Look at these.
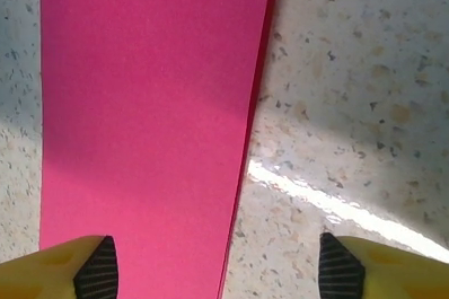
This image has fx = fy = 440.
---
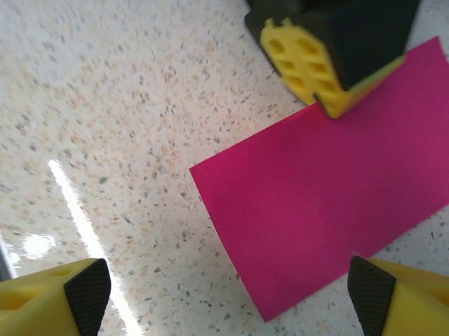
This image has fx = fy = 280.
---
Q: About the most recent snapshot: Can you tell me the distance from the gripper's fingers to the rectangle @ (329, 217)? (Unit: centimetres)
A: About 9.5 centimetres from the rectangle @ (329, 217).
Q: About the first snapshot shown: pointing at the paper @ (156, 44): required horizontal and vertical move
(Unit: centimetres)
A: Translate 1.9 centimetres left and 2.5 centimetres up.
